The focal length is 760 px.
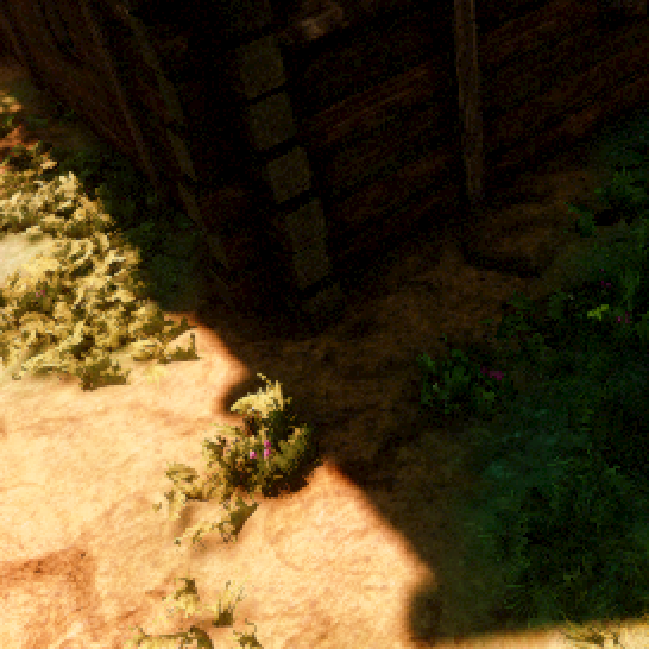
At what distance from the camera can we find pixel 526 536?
4.10 m

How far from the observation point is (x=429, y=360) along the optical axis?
193 inches

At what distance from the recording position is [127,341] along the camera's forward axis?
236 inches

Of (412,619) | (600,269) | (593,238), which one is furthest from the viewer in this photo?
(593,238)

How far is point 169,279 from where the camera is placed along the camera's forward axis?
21.4 ft

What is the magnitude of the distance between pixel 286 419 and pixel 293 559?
93 cm

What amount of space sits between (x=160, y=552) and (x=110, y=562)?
0.30m

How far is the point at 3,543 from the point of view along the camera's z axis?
484 cm

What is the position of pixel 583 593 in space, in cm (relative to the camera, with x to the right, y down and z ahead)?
(134, 138, 380)

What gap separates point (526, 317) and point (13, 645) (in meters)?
3.78

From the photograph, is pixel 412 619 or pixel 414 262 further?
pixel 414 262

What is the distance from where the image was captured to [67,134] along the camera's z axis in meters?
8.94

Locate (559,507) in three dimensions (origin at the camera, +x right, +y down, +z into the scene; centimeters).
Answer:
(133, 103, 416)

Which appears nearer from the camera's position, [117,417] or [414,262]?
[117,417]

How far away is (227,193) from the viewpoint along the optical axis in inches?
202

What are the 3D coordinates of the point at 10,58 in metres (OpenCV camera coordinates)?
(-4.33, -3.72, 11.07)

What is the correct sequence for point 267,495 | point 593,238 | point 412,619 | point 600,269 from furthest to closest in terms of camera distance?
point 593,238, point 600,269, point 267,495, point 412,619

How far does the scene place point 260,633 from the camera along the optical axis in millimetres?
4048

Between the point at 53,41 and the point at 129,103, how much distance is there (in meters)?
2.05

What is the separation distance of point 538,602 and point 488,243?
3.05 m

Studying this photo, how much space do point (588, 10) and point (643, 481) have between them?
400 centimetres

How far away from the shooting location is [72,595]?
14.6ft

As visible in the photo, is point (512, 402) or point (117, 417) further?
point (117, 417)
